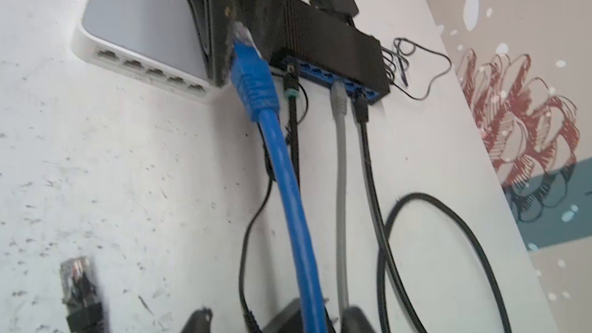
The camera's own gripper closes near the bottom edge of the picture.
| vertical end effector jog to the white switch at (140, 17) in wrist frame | 3.0 centimetres up |
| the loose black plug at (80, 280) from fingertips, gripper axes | 9.1 centimetres to the left, 5.7 centimetres down and 6.2 centimetres forward |
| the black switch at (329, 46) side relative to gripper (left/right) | right |
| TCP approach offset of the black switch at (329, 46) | 28.8 centimetres |
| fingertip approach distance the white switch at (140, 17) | 18.6 centimetres |
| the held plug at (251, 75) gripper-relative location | 0.8 centimetres to the left, 3.8 centimetres up and 6.6 centimetres forward |
